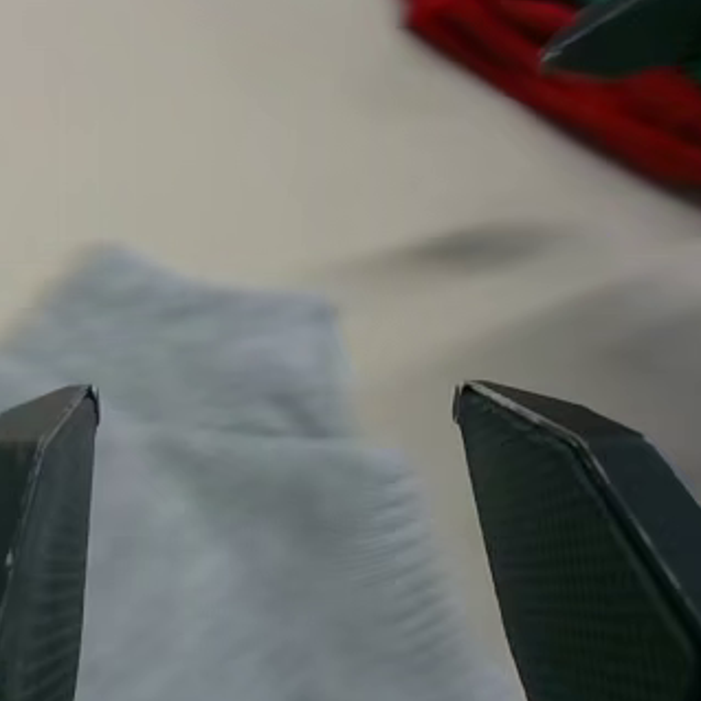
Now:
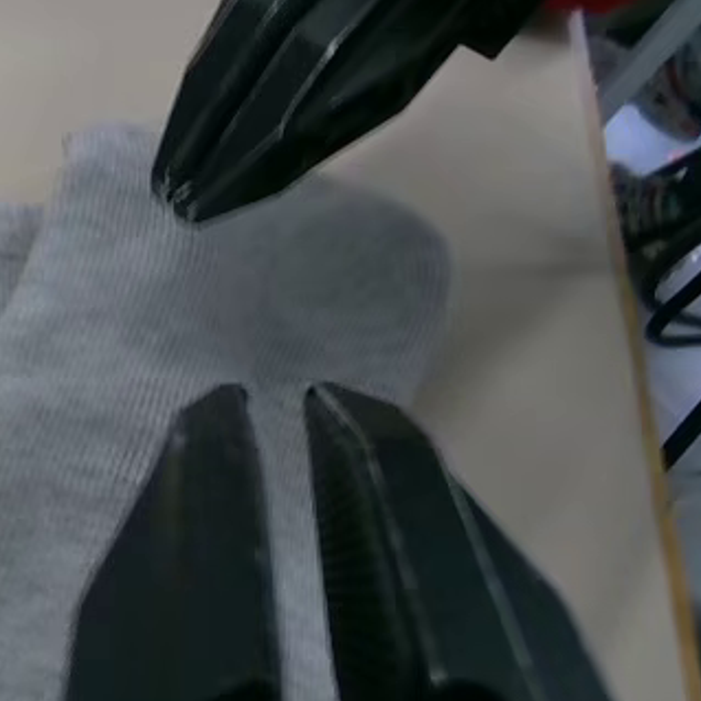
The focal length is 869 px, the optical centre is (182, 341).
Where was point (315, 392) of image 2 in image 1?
on the gripper
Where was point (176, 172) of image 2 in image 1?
moved
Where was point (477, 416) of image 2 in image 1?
hidden
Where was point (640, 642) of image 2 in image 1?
out of view
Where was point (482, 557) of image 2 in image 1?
on the gripper
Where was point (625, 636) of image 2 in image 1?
out of view
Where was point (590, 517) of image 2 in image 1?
hidden
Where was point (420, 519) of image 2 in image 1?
on the gripper
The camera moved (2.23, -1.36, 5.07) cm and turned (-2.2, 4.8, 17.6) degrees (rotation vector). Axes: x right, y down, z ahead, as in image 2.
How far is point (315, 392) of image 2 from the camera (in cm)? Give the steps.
Match in image 1: it moves with the camera, so can't triangulate
Depth by eye ~ 9.3 cm
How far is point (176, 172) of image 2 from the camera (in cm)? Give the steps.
Match in image 1: it moved, so can't triangulate
Depth by eye ~ 12.9 cm
